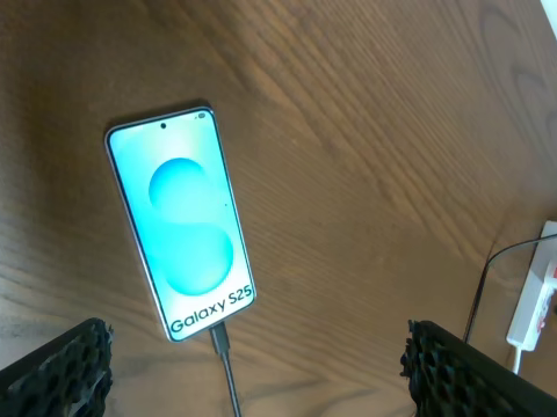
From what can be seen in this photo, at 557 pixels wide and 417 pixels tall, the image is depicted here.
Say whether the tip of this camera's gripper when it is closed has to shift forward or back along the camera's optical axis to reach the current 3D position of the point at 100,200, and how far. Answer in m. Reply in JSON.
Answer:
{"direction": "forward", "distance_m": 0.117}

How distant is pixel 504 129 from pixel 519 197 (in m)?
0.116

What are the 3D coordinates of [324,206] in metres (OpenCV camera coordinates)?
(0.038, -0.001, 0.320)

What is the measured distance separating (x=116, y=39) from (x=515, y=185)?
21.17 inches

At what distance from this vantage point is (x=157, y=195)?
223mm

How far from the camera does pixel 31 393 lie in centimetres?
6.4

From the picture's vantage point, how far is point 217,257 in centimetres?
25.4

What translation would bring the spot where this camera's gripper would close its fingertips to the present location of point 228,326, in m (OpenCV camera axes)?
(-0.031, 0.054, 0.183)

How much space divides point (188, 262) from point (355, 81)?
0.670ft

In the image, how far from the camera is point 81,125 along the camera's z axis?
0.200 metres

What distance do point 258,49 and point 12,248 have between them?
0.195m

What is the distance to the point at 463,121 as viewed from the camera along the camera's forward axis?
433mm

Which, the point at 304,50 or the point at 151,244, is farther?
the point at 304,50

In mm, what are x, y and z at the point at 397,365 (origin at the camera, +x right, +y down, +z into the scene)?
(131, 174, 423)

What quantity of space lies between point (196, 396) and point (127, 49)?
9.36 inches

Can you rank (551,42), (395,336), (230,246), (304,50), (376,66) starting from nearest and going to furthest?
(230,246) < (304,50) < (376,66) < (395,336) < (551,42)

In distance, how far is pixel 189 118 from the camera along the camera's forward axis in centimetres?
22.9

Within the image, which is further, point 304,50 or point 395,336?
point 395,336

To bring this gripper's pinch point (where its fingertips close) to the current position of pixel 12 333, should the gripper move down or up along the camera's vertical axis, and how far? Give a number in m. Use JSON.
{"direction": "down", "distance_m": 0.033}

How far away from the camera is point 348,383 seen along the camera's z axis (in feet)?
1.234

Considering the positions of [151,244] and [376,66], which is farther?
[376,66]

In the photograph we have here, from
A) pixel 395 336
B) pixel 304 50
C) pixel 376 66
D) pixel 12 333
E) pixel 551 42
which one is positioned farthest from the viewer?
pixel 551 42

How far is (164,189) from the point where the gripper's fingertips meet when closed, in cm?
15.2

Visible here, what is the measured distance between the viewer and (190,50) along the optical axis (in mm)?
232

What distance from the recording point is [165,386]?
25.4cm

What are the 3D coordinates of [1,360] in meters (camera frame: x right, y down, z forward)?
(-0.149, 0.082, 0.192)

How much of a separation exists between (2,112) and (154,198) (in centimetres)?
8.7
